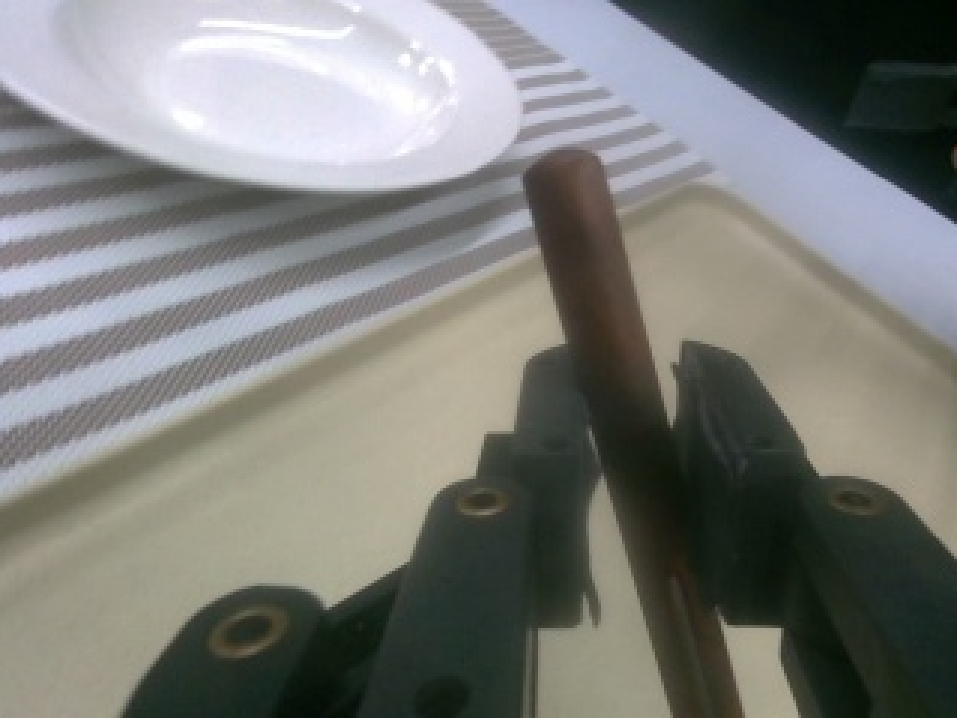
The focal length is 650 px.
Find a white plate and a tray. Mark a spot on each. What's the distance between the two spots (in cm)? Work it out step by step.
White plate: pixel (324, 97), depth ≈ 30.7 cm
Tray: pixel (276, 492), depth ≈ 17.5 cm
Gap in the image plane ≈ 16.5 cm
Depth gap = 30.7 - 17.5 = 13.2 cm
Distance = √(gap in the image plane² + depth gap²) = √(16.5² + 13.2²) = 21.1 cm
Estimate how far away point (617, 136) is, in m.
0.402
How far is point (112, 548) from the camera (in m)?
0.152
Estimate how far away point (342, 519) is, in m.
0.176
